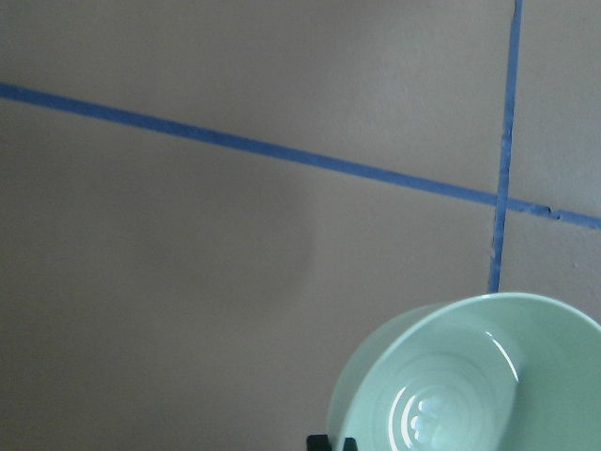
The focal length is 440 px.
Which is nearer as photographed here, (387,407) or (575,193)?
(387,407)

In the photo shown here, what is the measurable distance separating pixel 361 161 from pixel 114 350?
22.3 centimetres

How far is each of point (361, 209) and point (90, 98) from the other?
0.208 metres

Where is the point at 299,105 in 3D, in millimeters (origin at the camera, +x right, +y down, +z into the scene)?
(-1, -93, 332)

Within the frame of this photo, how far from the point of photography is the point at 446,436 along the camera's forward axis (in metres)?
0.207

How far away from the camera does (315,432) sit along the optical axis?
316mm

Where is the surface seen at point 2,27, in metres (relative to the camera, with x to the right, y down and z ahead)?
(-0.200, -0.134, 0.290)

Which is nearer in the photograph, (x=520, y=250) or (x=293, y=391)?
(x=293, y=391)

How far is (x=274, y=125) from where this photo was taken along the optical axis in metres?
0.327

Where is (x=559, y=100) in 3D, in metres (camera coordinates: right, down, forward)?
(0.231, -0.115, 0.390)

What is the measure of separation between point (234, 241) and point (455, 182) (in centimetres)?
18.6

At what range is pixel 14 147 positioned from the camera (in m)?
0.287

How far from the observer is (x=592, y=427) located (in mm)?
188

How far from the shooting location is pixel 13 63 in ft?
0.951

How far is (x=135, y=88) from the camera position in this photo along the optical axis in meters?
0.306

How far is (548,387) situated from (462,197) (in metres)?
0.187

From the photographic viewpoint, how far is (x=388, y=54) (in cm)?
35.3

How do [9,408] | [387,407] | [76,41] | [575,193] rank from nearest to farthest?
[387,407]
[9,408]
[76,41]
[575,193]

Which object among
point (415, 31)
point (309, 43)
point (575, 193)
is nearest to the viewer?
point (309, 43)

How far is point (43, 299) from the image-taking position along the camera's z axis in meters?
0.284

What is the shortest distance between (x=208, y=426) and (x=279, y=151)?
20.0 cm

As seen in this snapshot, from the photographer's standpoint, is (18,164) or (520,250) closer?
(18,164)

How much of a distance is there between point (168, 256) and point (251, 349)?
8.8 centimetres
